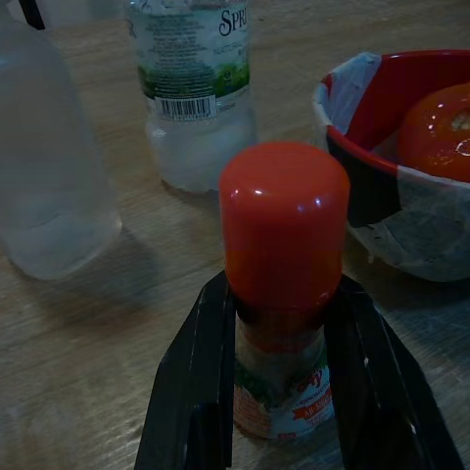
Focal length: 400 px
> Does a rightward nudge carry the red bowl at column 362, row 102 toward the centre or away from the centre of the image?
away from the centre
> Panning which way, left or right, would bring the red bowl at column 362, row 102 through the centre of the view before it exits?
right
